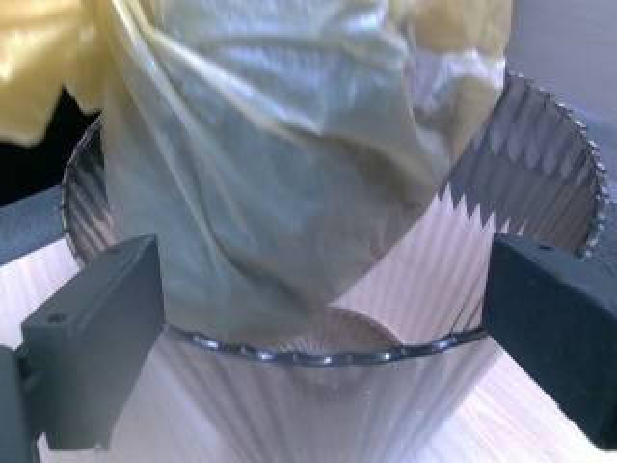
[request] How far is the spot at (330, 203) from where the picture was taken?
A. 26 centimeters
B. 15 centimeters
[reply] B. 15 centimeters
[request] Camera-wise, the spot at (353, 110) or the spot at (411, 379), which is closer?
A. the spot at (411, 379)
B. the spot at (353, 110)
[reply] A. the spot at (411, 379)
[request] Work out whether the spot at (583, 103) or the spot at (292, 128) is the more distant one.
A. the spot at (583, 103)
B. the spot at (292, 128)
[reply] A. the spot at (583, 103)
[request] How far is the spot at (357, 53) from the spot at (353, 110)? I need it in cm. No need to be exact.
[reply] 2 centimeters
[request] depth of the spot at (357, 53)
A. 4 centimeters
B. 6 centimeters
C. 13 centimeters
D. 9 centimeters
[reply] C. 13 centimeters
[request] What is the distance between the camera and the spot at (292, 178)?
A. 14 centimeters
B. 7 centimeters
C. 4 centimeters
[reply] A. 14 centimeters
